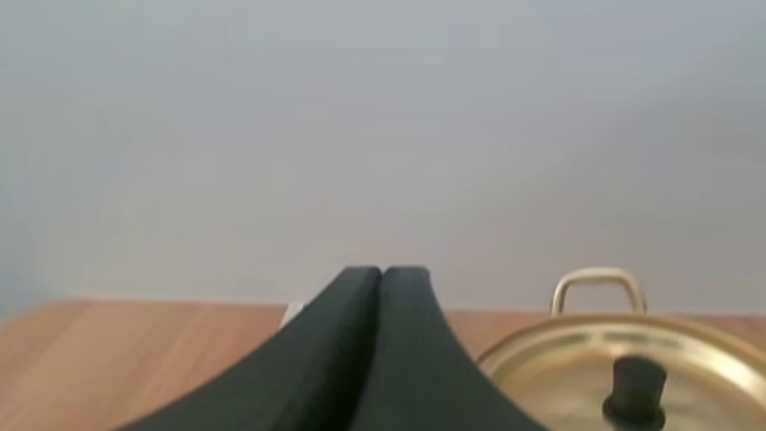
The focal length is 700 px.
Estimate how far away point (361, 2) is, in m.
0.46
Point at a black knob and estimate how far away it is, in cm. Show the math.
Position in the image: (633, 408)
Edges: (633, 429), (636, 355)
Apparent size = √((636 − 633)² + (429 − 355)²) = 74 px
Actual size ≈ 3.1 cm
Distance from the camera = focal length × actual size / apparent size = 700 × 3.1 / 74 = 29.3 cm
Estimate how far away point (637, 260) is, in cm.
51.3
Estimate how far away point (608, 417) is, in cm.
30.6
